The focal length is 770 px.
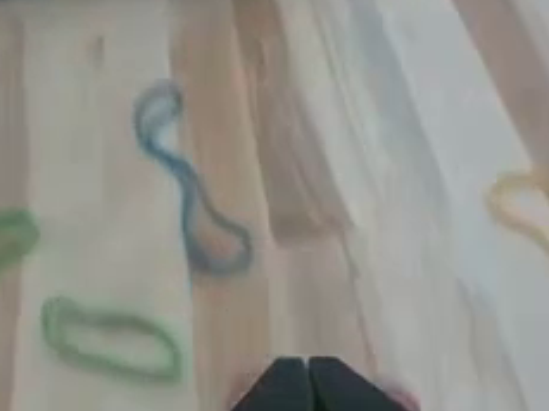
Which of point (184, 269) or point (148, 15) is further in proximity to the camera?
point (148, 15)

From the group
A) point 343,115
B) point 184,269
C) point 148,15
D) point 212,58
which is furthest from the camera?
point 148,15

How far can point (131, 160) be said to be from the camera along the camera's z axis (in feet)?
1.429

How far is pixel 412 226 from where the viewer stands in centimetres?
37.4

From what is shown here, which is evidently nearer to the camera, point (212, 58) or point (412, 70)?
point (412, 70)

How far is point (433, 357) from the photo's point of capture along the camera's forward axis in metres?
0.327

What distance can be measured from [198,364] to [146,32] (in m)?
0.256

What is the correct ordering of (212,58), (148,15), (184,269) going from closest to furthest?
(184,269) < (212,58) < (148,15)

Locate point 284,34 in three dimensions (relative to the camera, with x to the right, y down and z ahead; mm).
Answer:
(5, -106, 487)

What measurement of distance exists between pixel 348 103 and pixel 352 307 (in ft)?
0.443

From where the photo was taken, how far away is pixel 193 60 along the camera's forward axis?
48.5 centimetres

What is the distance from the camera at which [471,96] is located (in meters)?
0.425

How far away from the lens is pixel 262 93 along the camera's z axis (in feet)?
1.491

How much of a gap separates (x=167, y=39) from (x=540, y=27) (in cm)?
22.6

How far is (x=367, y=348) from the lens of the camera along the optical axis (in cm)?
33.5

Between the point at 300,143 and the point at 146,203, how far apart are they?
89 millimetres

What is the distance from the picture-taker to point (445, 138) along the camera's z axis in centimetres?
40.7

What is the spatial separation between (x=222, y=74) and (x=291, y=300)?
0.172 metres

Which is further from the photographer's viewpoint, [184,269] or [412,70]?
[412,70]

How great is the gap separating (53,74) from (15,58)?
40mm

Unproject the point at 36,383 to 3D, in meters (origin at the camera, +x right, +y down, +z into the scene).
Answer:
(-0.111, 0.083, 0.348)

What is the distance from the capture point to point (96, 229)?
406 millimetres

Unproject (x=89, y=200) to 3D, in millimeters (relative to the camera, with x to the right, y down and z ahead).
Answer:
(-102, -2, 420)
